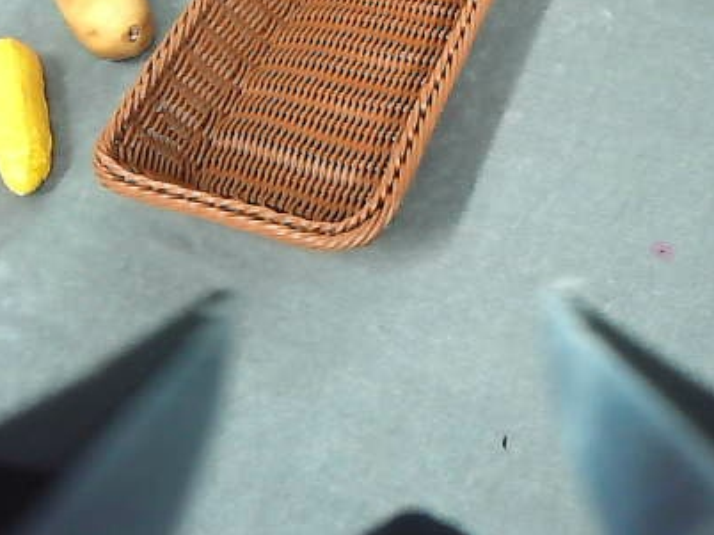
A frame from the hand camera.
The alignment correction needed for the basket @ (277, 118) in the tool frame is 8.3cm to the left and 9.8cm down.
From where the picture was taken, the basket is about 53.0cm away.
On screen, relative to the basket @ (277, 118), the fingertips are lower.
